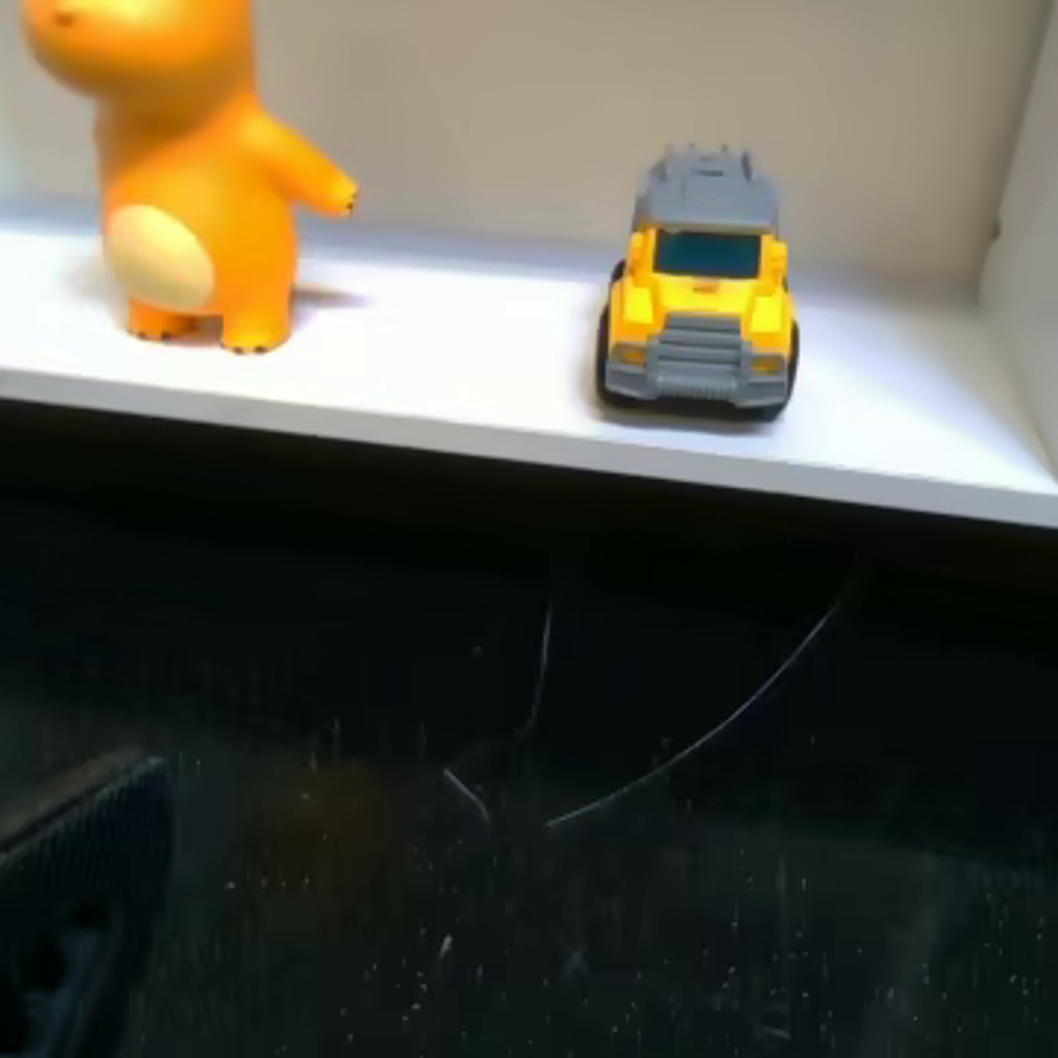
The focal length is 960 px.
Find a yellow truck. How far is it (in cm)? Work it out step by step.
Position in the image: (700, 339)
Edge pixels: (616, 272), (789, 289)
Span in the image = √((789 − 616)² + (289 − 272)²) = 174 px
Real span ≈ 5.3 cm
Depth = focal length × real span / span in the image = 960 × 5.3 / 174 = 29.2 cm
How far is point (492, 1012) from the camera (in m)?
0.24
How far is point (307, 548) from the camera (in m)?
0.40
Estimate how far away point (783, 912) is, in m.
0.26
